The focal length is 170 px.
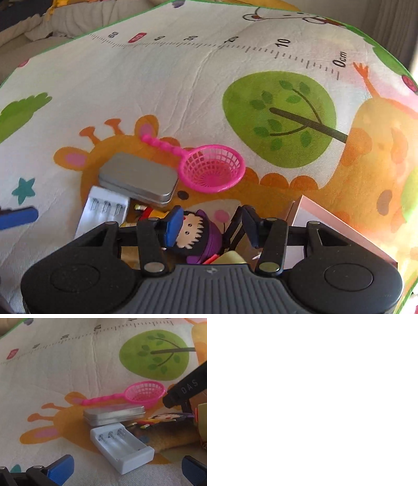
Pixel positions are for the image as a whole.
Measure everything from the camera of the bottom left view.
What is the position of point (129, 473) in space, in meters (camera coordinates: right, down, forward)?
(0.028, 0.079, 0.175)

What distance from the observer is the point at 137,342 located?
1.256 feet

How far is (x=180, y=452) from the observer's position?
0.661 ft

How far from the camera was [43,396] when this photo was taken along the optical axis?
1.211 feet

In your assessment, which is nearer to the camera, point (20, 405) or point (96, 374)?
point (20, 405)

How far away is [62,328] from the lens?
1.774 ft

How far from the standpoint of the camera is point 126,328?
40.7 cm

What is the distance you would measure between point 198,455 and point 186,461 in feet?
0.323

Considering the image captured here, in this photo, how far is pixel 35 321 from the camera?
2.050ft

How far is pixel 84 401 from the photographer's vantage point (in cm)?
33.1

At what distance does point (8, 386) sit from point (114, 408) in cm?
31.5

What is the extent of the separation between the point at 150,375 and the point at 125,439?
0.202 metres

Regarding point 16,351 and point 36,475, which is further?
point 16,351

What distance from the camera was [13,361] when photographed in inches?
18.41

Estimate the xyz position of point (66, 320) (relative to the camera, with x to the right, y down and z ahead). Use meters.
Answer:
(-0.148, -0.307, 0.582)

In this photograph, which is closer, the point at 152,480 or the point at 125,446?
the point at 152,480

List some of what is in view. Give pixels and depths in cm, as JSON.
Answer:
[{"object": "white battery case", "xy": [122, 445], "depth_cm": 20.9}]

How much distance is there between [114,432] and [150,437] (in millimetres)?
49
